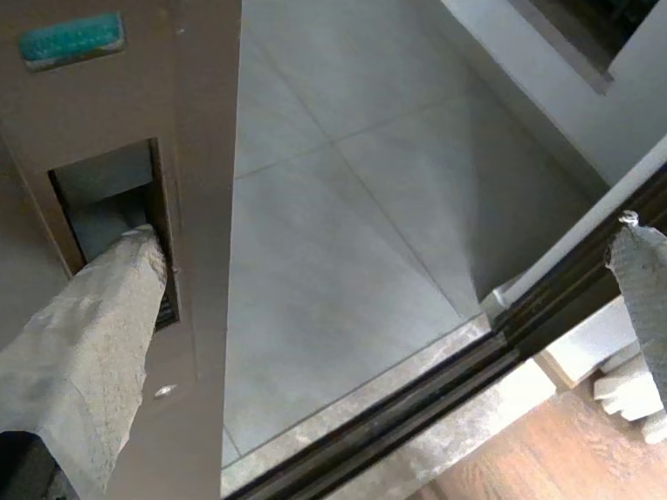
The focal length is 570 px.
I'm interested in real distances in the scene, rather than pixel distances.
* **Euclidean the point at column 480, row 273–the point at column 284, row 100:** 70 centimetres
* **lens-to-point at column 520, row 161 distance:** 162 centimetres
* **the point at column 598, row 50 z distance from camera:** 150 centimetres
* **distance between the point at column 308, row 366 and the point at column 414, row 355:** 24 centimetres
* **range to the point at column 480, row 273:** 141 centimetres
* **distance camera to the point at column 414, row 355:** 127 centimetres
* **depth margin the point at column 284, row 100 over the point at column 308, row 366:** 35 centimetres
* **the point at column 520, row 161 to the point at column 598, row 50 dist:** 34 centimetres
